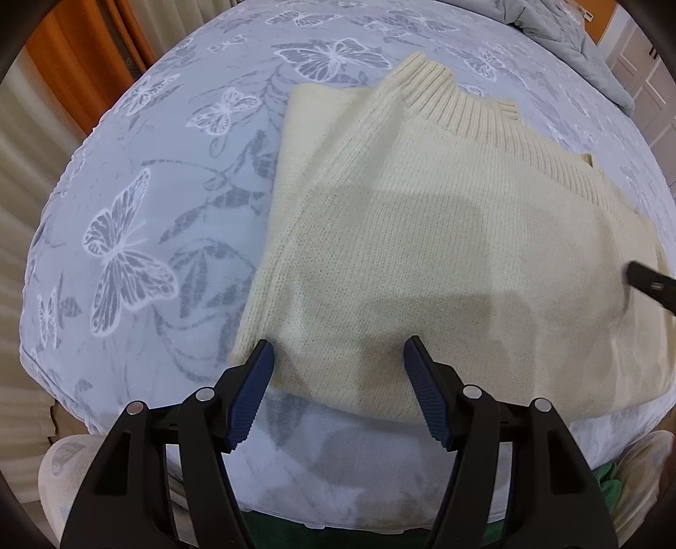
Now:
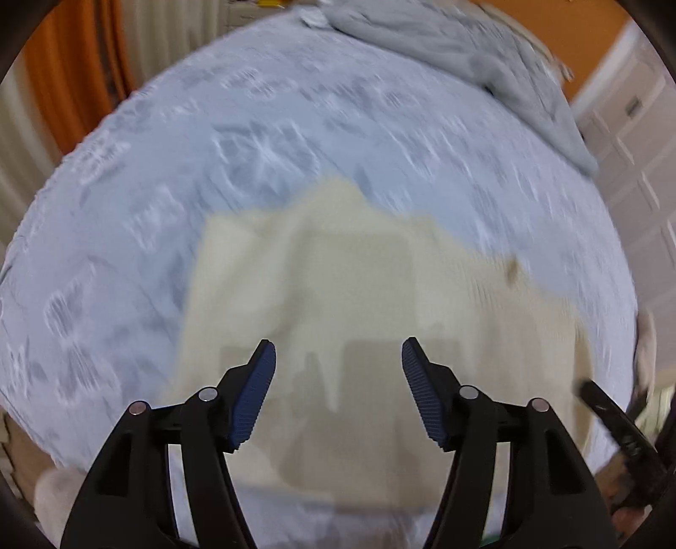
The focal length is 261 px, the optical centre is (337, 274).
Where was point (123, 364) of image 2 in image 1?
[185, 255]
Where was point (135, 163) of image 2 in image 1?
[190, 83]
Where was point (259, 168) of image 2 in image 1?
[330, 65]
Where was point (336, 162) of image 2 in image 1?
hidden
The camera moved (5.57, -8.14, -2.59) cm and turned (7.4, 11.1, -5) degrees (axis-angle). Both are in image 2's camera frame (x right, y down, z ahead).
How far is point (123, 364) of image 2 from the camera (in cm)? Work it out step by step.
In image 1: (185, 255)
Lens distortion: too large to triangulate
Depth by eye ≈ 15.7 cm
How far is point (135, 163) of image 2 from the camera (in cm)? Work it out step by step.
In image 1: (190, 83)
Lens distortion: too large to triangulate
Depth by eye ≈ 23.3 cm
